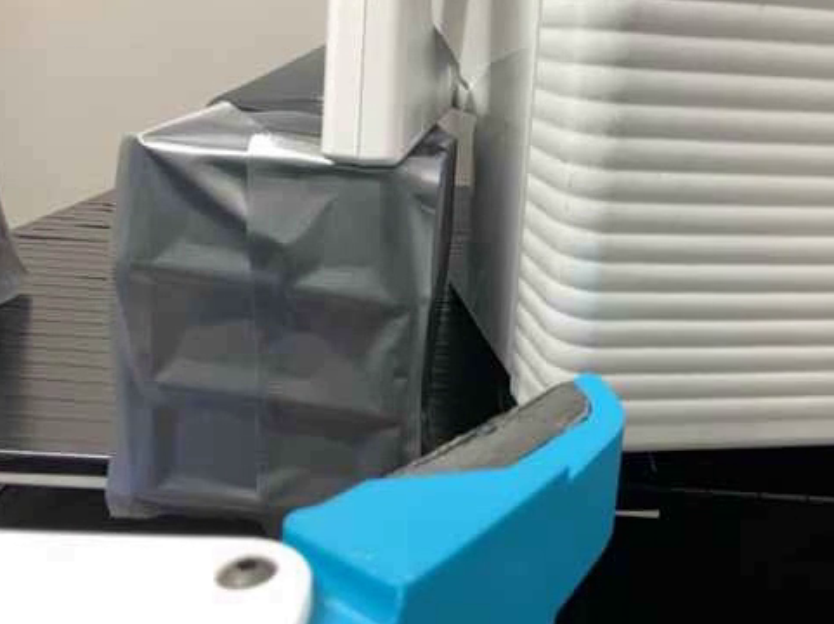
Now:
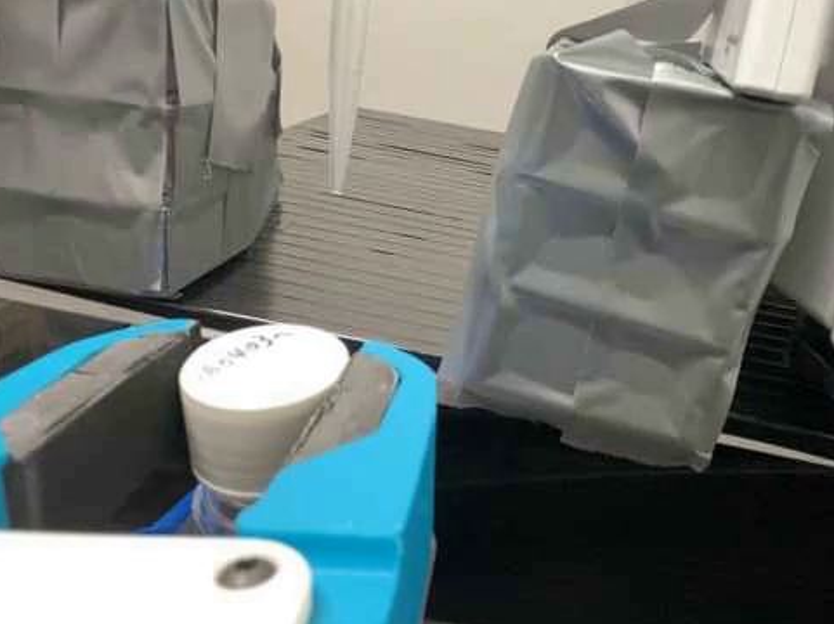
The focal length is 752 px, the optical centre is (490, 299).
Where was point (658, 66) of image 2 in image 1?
[254, 138]
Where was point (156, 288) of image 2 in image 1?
out of view
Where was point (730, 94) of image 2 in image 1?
[330, 162]
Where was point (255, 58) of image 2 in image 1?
out of view
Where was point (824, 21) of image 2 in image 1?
[396, 82]
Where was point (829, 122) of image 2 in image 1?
[434, 180]
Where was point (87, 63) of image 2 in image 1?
out of view
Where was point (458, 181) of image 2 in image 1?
hidden
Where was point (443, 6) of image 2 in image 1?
[243, 62]
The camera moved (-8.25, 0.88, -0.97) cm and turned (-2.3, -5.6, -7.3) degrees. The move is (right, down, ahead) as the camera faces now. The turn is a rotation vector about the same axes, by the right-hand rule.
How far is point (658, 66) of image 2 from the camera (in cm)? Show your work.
In image 1: (254, 138)
Lens distortion: small
Without the rotation = (254, 138) rotated by (2.3, 5.6, 7.3) degrees = (354, 87)
Disparity in x = 354 - 658 = -304 px
Pixels from centre = 354 - 490 = -136 px
Depth = (focal length · move right - pixels from centre · move ahead) / disparity = (752 · (-8.25) - (-136) · (-0.97)) / (-304) = (-6204 - 131.92) / (-304) = -6335.92 / (-304) = 20.8 cm
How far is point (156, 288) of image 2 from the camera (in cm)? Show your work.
In image 1: out of view, so can't triangulate
Estimated depth ≈ 28.3 cm
